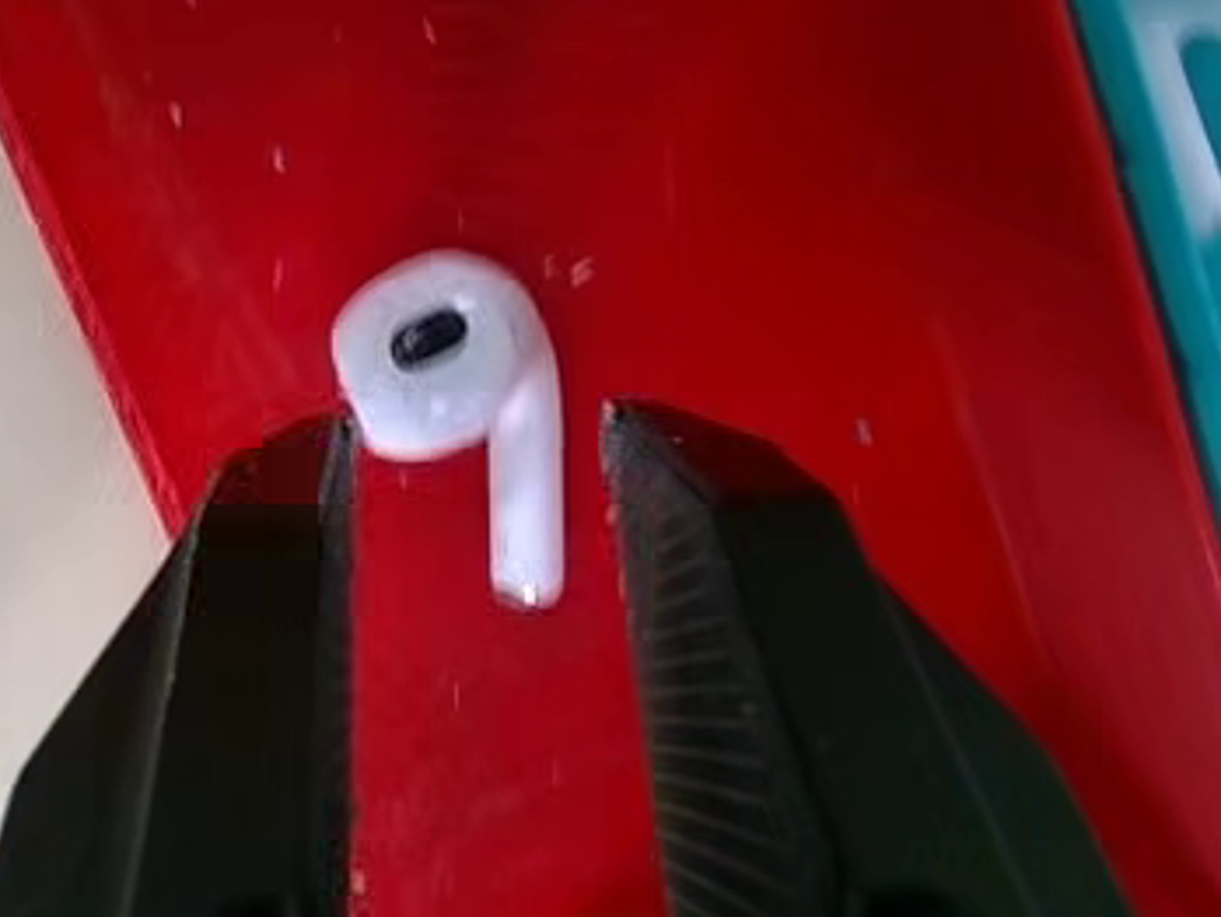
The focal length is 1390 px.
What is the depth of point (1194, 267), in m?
0.111
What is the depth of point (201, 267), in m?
0.135
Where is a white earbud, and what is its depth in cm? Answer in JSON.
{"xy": [442, 351], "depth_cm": 13.1}
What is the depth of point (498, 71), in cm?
13.5
